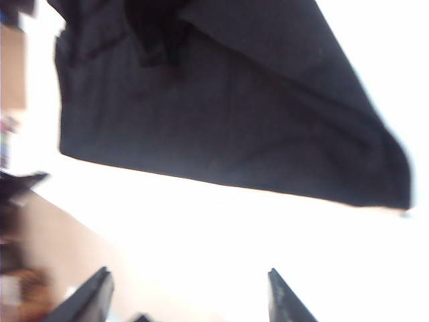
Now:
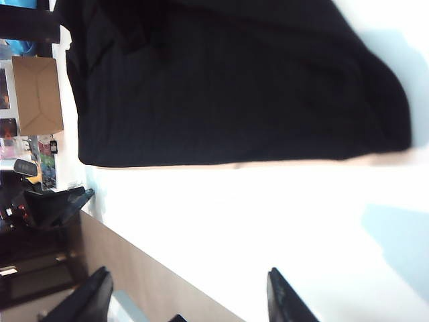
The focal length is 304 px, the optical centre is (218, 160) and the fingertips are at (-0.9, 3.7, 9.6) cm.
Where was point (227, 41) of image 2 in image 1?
[252, 81]
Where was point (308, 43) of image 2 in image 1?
[334, 108]
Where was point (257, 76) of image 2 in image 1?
[280, 119]
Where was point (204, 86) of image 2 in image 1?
[221, 112]
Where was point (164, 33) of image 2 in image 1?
[182, 52]
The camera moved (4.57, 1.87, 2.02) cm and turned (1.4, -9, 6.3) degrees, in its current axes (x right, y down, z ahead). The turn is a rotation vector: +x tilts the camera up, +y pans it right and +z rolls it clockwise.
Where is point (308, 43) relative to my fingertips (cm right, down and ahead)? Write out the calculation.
In image 1: (334, 108)
Lens distortion: small
Without the rotation = (334, 108) rotated by (-1.4, 9, -6.3) degrees = (385, 96)
Parallax in x = 385 - 308 = 77 px
Pixels from centre = 385 - 218 = 167 px
Depth = (focal length * move right - pixels from centre * move ahead) / parallax = (304 * 4.57 - 167 * 2.02) / 77 = (1389.28 - 337.34) / 77 = 1051.94 / 77 = 13.7 cm
Right of the camera = (x - centre x) * depth / focal length = (308 - 218) * 13.7 / 304 = 4.1 cm
Down from the camera = (y - centre y) * depth / focal length = (43 - 160) * 13.7 / 304 = -5.3 cm
From the fingertips = (right, down, depth) - fingertips = (4.1, -5.3, 13.7) - (-0.9, 3.7, 9.6) = (5.0, -9.0, 4.1) cm
Between the fingers? no
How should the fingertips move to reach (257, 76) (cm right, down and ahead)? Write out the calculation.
In image 1: (280, 119)
Lens distortion: small
Without the rotation = (280, 119) rotated by (-1.4, 9, -6.3) degrees = (327, 115)
Parallax in x = 327 - 257 = 70 px
Pixels from centre = 327 - 218 = 109 px
Depth = (focal length * move right - pixels from centre * move ahead) / parallax = (304 * 4.57 - 109 * 2.02) / 70 = (1389.28 - 220.18) / 70 = 1169.1 / 70 = 16.7 cm
Right of the camera = (x - centre x) * depth / focal length = (257 - 218) * 16.7 / 304 = 2.1 cm
Down from the camera = (y - centre y) * depth / focal length = (76 - 160) * 16.7 / 304 = -4.6 cm
From the fingertips = (right, down, depth) - fingertips = (2.1, -4.6, 16.7) - (-0.9, 3.7, 9.6) = (3.0, -8.3, 7.1) cm
Between the fingers? no
